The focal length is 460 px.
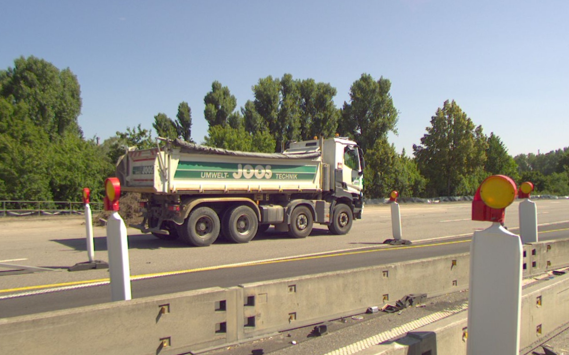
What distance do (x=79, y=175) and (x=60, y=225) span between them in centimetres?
1459

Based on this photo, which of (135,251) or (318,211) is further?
(318,211)

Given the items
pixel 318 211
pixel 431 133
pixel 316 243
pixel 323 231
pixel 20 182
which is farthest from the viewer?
pixel 431 133

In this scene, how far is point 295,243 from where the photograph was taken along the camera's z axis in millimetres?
13289

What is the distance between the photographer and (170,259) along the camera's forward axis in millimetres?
9990

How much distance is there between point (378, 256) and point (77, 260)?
22.0ft

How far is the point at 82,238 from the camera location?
539 inches

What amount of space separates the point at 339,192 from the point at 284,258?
20.3ft

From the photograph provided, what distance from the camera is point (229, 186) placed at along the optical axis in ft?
42.5

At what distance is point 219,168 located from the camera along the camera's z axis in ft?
41.8

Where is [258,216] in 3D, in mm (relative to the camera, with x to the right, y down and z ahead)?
(-785, 1149, 13939)

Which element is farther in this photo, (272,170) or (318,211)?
(318,211)

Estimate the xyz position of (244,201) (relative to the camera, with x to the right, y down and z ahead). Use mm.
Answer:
(-1211, 705, 14109)

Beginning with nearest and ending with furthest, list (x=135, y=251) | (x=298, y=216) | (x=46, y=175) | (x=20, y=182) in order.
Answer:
(x=135, y=251), (x=298, y=216), (x=20, y=182), (x=46, y=175)

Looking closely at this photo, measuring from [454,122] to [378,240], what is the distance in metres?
47.5

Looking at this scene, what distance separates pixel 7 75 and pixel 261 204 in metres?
52.9

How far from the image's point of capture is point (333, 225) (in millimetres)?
16043

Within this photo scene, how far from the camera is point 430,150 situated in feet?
196

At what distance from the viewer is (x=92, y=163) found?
31460mm

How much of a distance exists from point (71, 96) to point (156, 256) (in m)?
62.5

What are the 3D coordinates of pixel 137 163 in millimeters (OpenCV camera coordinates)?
(-4239, -388, 13147)

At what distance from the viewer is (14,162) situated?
27127mm

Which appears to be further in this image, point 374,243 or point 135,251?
point 374,243
